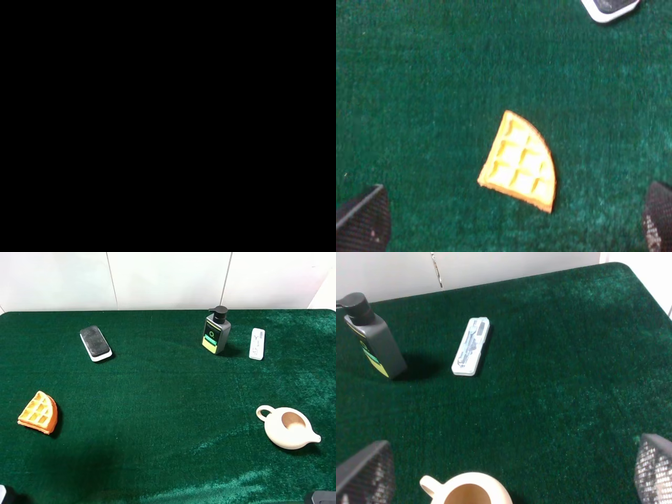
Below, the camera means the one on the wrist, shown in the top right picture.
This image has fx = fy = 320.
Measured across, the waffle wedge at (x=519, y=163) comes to 7.3 cm.
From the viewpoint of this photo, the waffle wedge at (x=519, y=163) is 33.5 cm away.
